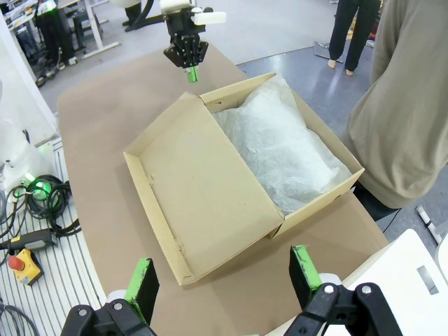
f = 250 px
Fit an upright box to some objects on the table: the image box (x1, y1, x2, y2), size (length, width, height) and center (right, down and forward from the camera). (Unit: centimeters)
open cardboard box: [124, 74, 363, 285]; [42.5, 34.6, 11.6]; [2.8, -1.0, 53.0] cm

